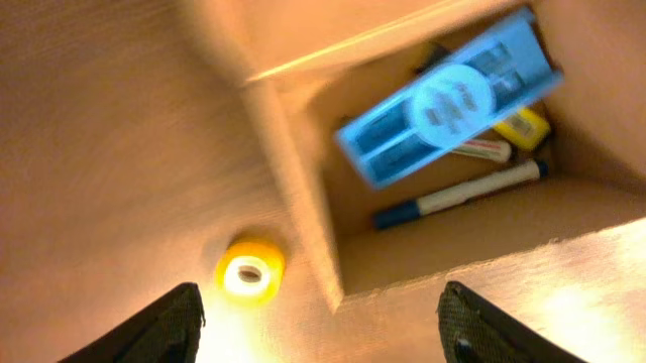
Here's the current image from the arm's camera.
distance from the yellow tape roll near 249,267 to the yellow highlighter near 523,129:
24 centimeters
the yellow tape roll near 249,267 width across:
5 centimeters
